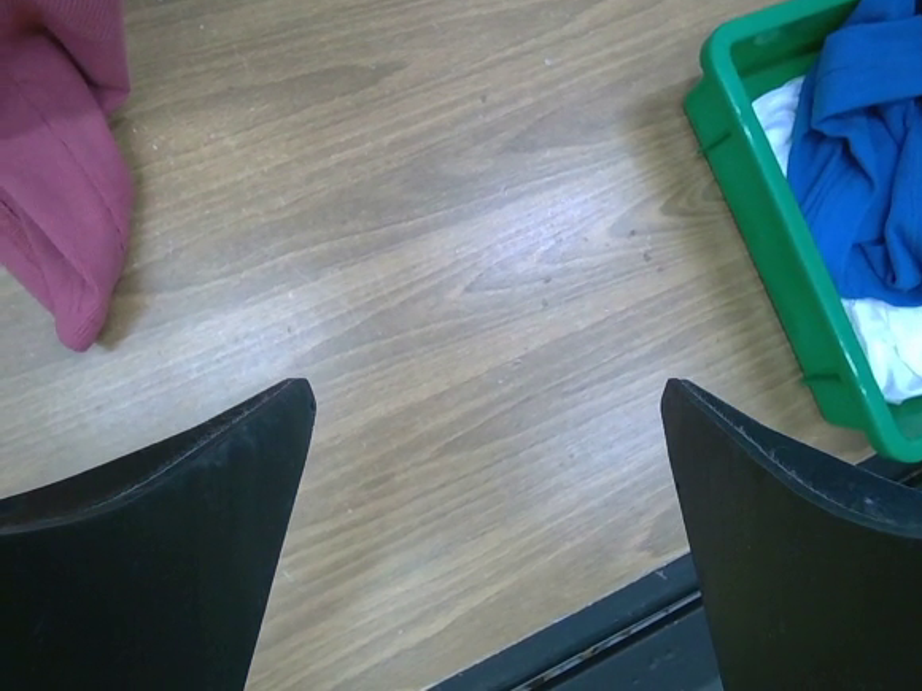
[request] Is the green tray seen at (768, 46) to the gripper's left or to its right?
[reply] right
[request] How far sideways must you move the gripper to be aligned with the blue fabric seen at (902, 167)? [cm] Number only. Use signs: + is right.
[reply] 22.6
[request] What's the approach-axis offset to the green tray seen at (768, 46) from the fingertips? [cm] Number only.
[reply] 26.2
